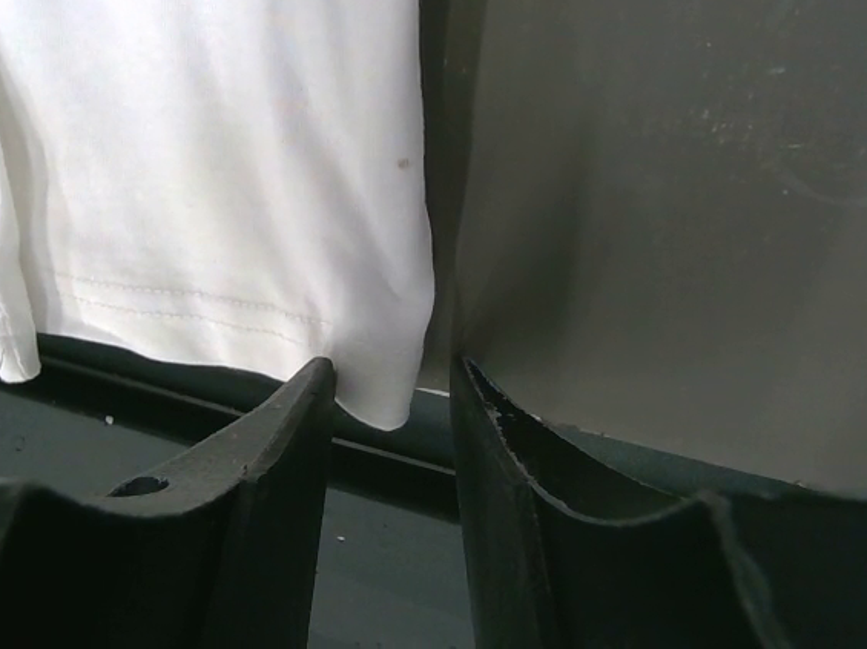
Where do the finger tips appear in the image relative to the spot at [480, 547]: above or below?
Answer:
above
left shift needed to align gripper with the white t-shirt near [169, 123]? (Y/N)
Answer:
Y
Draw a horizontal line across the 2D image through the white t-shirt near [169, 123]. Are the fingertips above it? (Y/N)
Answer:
N
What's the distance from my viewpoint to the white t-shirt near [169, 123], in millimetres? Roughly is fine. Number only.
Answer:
136
